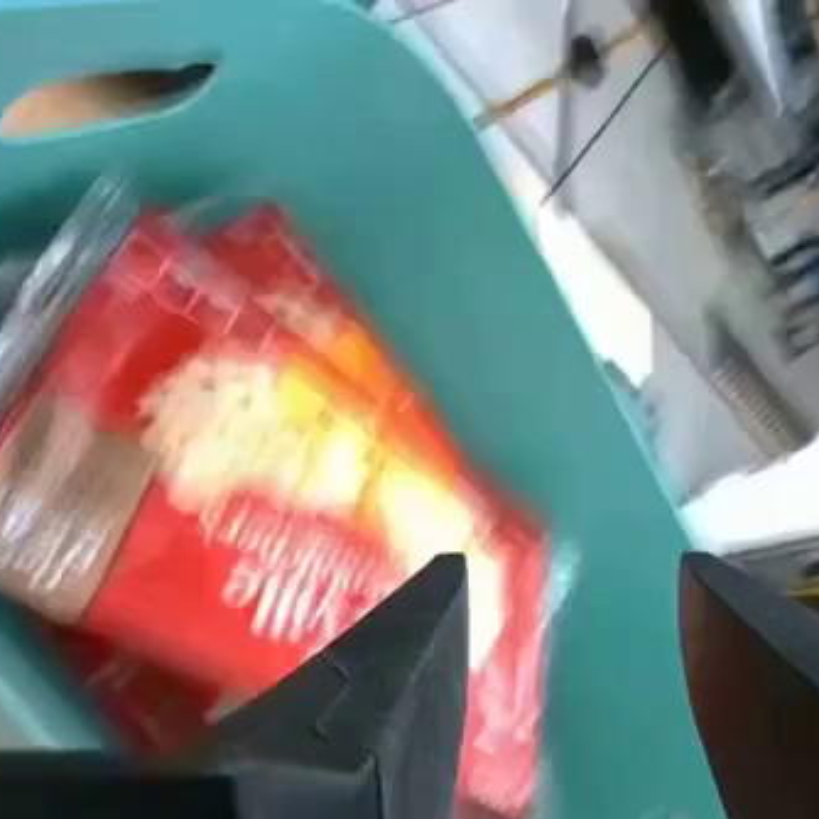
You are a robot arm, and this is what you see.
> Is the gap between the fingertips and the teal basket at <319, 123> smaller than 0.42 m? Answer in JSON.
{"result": true}
